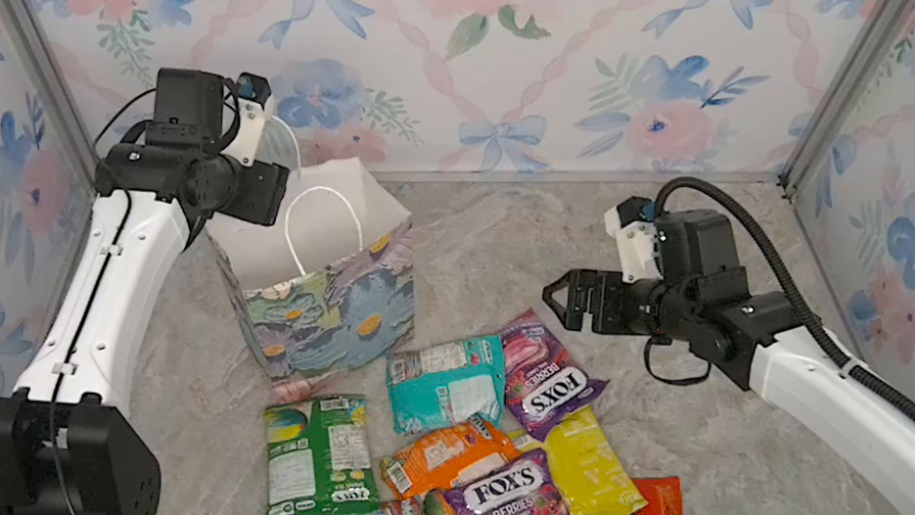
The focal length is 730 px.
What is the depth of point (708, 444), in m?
0.94
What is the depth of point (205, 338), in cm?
103.5
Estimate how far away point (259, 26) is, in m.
1.05
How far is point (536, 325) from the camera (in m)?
1.02
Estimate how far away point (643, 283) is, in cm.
75.5
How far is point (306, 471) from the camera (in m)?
0.88
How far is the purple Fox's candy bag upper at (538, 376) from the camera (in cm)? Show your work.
Opposite edges: (500, 338), (576, 415)
True size ≈ 13.8 cm
Apparent size = √((576 − 500)² + (415 − 338)²) = 108 px
Depth = focal length × true size / apparent size = 730 × 13.8 / 108 = 93.3 cm
